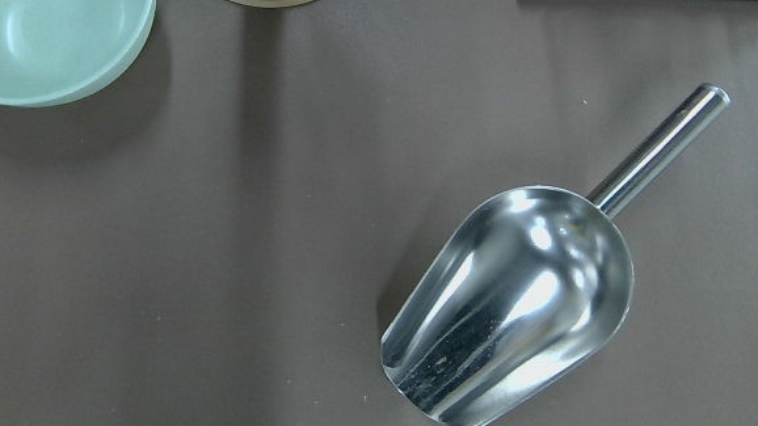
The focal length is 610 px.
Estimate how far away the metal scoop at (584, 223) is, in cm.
33.8
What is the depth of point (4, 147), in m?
0.362
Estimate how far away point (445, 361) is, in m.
0.335
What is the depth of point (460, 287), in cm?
33.5
